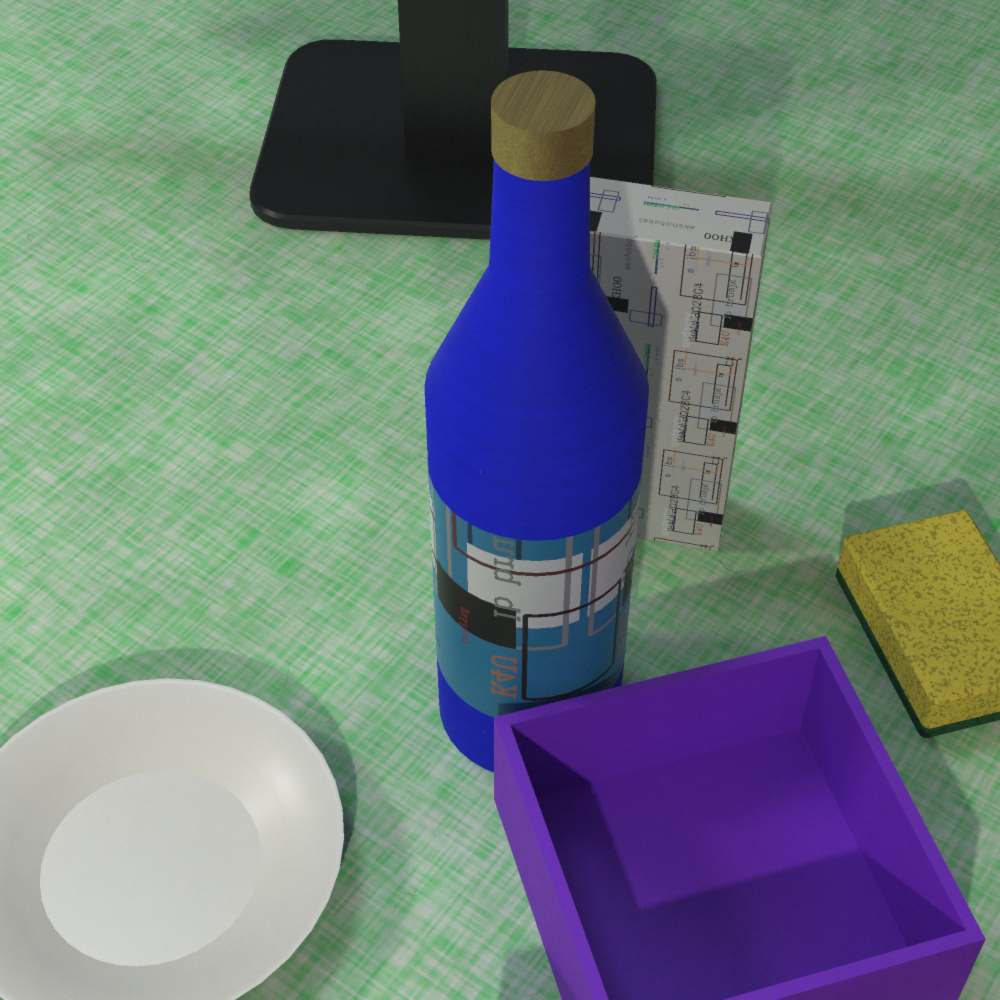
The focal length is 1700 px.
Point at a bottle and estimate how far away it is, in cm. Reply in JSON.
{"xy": [533, 438], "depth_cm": 54.4}
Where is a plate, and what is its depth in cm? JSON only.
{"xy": [161, 844], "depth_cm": 66.3}
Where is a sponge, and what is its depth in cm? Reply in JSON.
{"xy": [930, 616], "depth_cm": 70.8}
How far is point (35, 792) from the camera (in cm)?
67.1
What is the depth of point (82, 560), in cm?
76.4
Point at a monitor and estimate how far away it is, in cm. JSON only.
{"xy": [442, 141], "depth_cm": 93.0}
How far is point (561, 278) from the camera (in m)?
0.519
